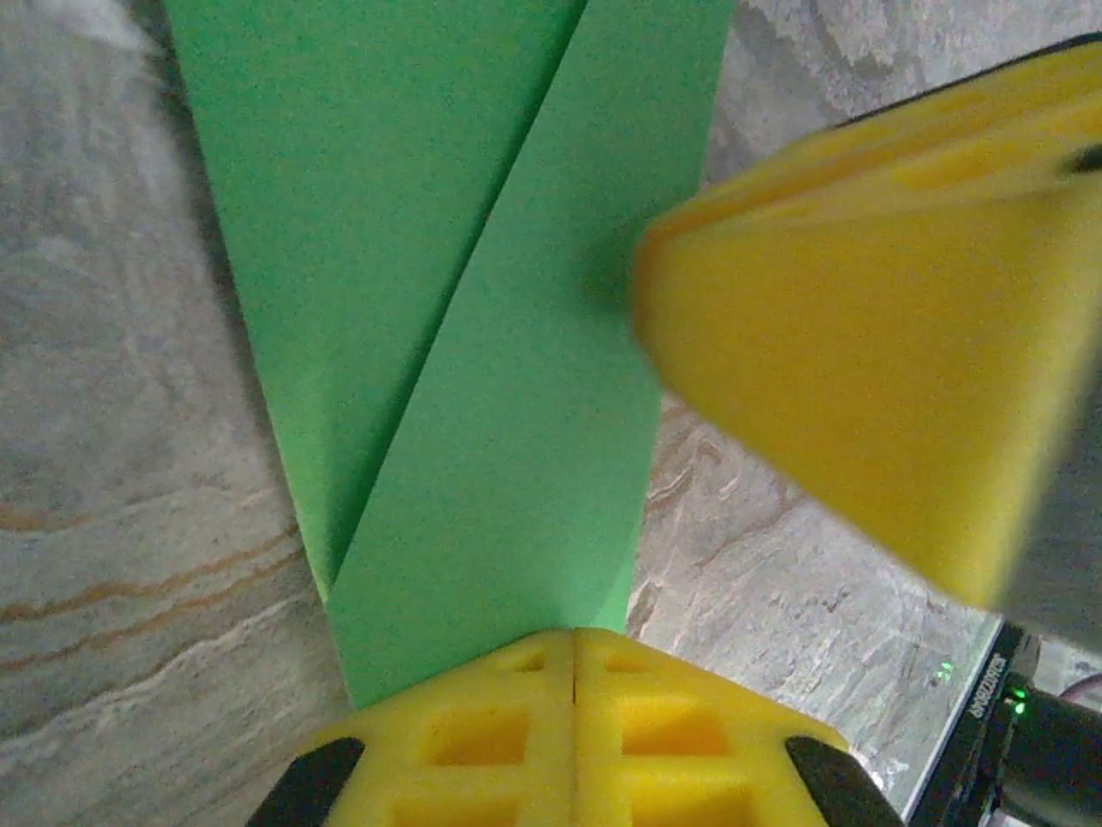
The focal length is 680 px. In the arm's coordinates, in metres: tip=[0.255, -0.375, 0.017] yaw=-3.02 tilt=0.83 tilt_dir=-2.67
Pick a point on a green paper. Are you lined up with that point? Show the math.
Green paper: pixel (495, 534)
Where the gripper would land if lowered straight down: (551, 659)
Gap right in the image ≈ -0.013 m
Gap up in the image ≈ 0.024 m
Image right, in the arm's axes = (cos(yaw), sin(yaw)) = (cos(-3.02), sin(-3.02)) = (-0.993, -0.121)
Image up, in the arm's axes = (-sin(yaw), cos(yaw)) = (0.121, -0.993)
Move = gap right × image right + gap up × image up = -0.013 × (-0.993, -0.121) + 0.024 × (0.121, -0.993) = (0.016, -0.022) m
Goal = tip + move = (0.255, -0.375) + (0.016, -0.022) = (0.271, -0.397) m
Length of the move = √(0.016² + (-0.022)²) = 0.027 m
Lined up (within 0.02 m)? 0.027 ≥ 0.02, so no
